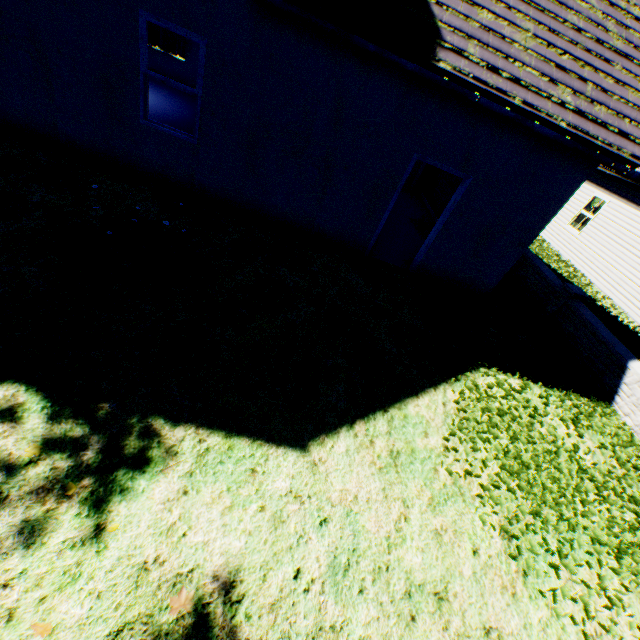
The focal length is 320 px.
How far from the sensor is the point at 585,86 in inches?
220

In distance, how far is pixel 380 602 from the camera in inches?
102

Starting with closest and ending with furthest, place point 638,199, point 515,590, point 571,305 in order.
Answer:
point 515,590
point 571,305
point 638,199

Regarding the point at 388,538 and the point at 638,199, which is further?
the point at 638,199

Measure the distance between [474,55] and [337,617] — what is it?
7.41 meters

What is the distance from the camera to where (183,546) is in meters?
2.43

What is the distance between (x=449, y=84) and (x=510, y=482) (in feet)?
18.7

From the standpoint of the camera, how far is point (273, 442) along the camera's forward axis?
328 cm

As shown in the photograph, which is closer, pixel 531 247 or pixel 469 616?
pixel 469 616

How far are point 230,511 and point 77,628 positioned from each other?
1.08 meters

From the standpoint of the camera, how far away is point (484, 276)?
744cm

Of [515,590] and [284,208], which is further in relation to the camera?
[284,208]

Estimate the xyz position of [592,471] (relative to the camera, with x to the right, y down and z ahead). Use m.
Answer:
(3.87, 2.15, 4.54)

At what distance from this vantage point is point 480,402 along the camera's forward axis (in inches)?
190

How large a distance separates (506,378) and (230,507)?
192 inches

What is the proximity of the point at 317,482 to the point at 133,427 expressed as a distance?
1.80 m

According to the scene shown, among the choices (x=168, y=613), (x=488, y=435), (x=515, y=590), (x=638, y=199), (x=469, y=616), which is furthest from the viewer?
(x=638, y=199)

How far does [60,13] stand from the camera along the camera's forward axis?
4.99 meters

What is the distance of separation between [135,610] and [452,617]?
8.11ft

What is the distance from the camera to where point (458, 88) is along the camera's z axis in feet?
16.2

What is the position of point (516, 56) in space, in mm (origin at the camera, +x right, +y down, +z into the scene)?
(3274, -4391, 5332)

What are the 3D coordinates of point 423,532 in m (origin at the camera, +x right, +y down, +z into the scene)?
(1.01, 2.08, 3.13)

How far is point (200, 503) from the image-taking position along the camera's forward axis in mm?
2670
